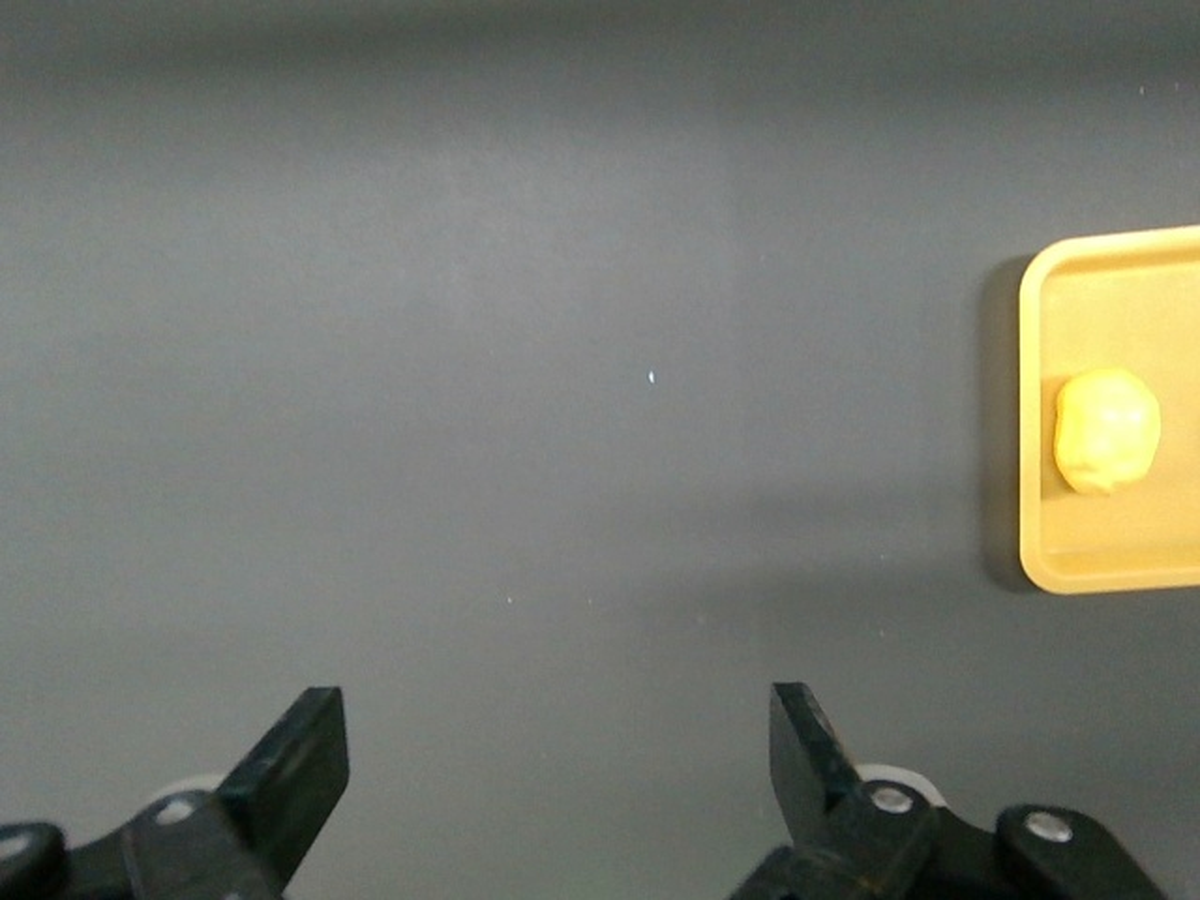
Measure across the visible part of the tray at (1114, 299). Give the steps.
Physical size ~ 26.2 cm
Edges: (1109, 237), (1109, 589)
Apparent size = 589 - 237 = 352 px
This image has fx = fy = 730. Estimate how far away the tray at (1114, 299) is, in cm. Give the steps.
Depth = focal length * physical size / apparent size = 730 * 26.2 / 352 = 54.3 cm
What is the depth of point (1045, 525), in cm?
56.9
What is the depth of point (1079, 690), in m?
0.59
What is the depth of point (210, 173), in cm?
56.5
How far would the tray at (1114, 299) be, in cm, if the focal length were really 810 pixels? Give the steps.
Depth = focal length * physical size / apparent size = 810 * 26.2 / 352 = 60.3 cm
